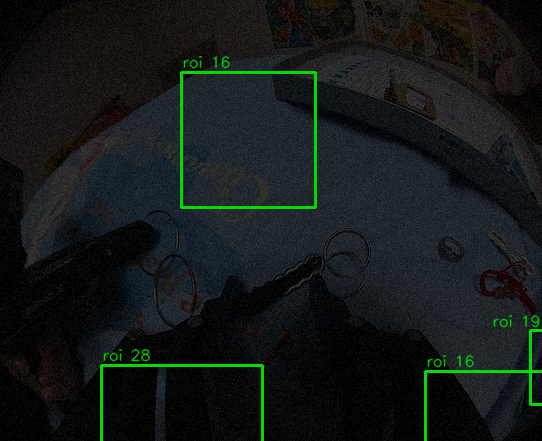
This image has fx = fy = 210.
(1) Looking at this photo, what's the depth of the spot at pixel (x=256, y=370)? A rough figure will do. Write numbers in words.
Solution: Nine centimetres
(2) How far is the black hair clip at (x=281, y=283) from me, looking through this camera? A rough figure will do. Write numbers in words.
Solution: Eleven centimetres
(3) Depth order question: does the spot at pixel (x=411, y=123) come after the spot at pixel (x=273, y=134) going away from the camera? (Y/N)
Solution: N
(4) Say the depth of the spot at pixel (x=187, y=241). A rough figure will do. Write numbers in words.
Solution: Thirteen centimetres
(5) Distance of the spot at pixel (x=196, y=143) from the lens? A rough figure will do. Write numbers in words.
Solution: Eighteen centimetres
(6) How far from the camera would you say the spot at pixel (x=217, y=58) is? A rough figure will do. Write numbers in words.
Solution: One hundred nine centimetres
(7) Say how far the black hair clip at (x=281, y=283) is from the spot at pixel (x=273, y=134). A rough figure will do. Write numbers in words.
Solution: Thirteen centimetres
